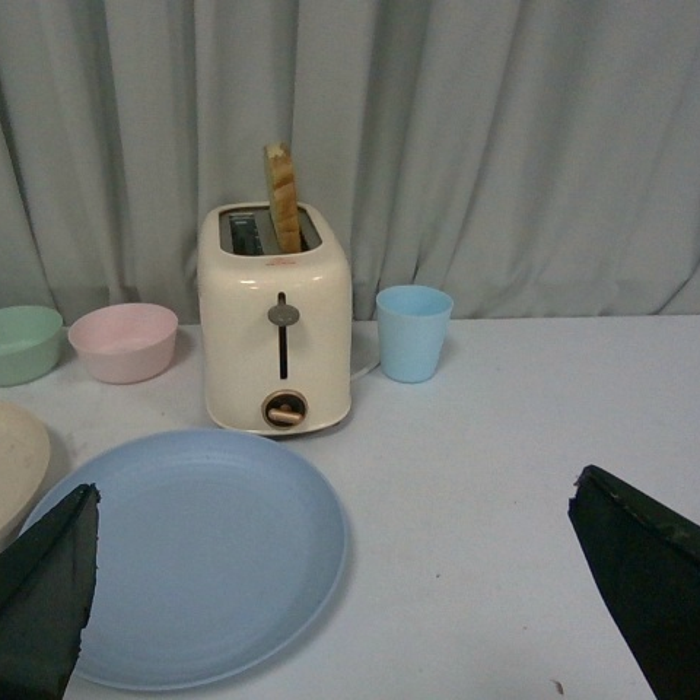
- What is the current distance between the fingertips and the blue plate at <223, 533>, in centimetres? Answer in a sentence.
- Distance from the claw tips to the blue plate at <223, 533> is estimated at 34.9 centimetres.
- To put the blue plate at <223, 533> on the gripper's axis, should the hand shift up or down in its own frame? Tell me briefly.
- Shift down.
